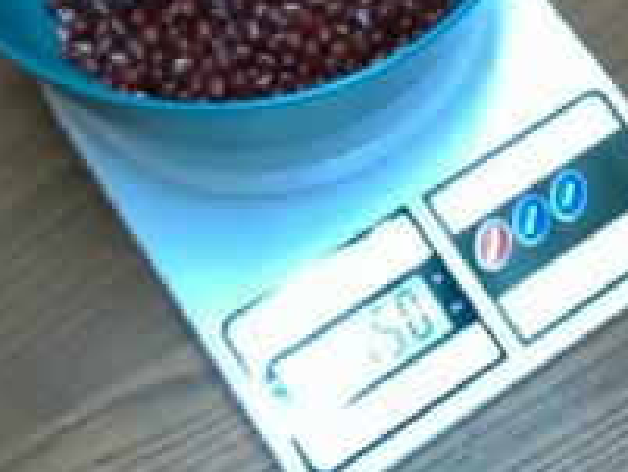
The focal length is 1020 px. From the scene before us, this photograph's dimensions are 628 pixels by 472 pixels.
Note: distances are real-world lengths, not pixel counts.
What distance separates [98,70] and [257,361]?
0.10 metres

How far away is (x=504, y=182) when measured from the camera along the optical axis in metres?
0.31

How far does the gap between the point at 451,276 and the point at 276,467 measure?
79 millimetres

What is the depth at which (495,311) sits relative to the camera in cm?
30.4

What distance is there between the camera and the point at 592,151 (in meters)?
0.32

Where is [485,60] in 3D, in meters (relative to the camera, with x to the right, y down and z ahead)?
(0.055, -0.055, 0.324)

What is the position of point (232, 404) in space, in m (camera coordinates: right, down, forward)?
(-0.025, 0.053, 0.316)

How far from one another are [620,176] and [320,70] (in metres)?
0.10

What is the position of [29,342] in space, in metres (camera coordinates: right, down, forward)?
(-0.089, 0.034, 0.327)

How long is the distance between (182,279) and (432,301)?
0.247 ft

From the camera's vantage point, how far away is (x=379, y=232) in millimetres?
310

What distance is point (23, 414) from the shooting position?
0.32 m

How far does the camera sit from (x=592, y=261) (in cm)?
30.8

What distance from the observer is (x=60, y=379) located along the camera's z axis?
322mm

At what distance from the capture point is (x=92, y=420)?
317 mm

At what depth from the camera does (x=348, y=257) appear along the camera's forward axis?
0.31m
